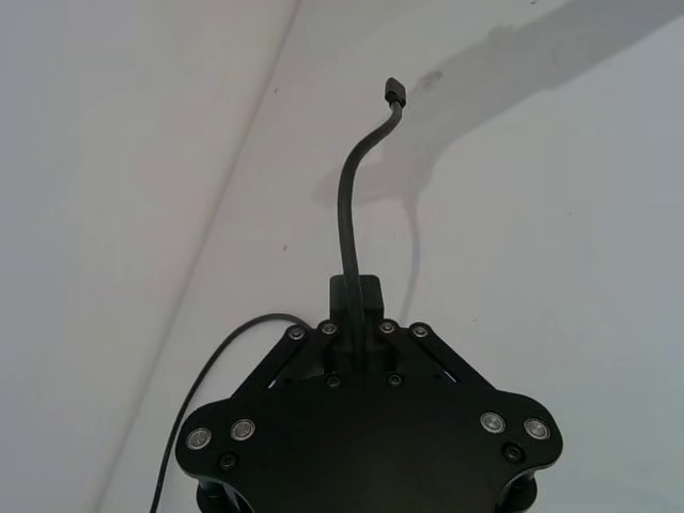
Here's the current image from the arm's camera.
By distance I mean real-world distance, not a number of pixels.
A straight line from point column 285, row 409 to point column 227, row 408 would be 1.5 centimetres long.
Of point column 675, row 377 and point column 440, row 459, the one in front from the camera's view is point column 440, row 459.
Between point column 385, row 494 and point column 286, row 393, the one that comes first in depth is point column 385, row 494.
